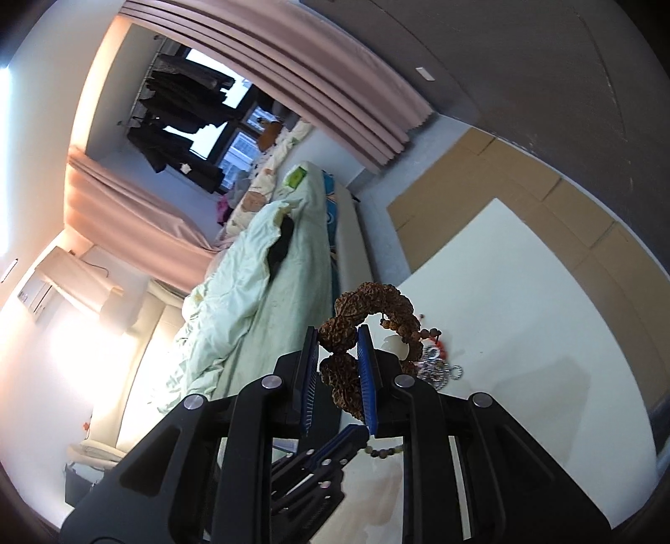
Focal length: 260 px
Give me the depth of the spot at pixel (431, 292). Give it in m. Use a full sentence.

The image puts the spot at pixel (431, 292) at a depth of 0.30 m.

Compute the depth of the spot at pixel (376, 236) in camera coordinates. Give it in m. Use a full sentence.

Measured from the camera, the spot at pixel (376, 236) is 1.38 m away.

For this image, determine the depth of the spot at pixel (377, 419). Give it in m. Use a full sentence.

The camera sees the spot at pixel (377, 419) at a depth of 0.07 m.

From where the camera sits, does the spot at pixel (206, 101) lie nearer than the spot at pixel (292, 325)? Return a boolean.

False

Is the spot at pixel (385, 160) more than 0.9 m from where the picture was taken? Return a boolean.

True

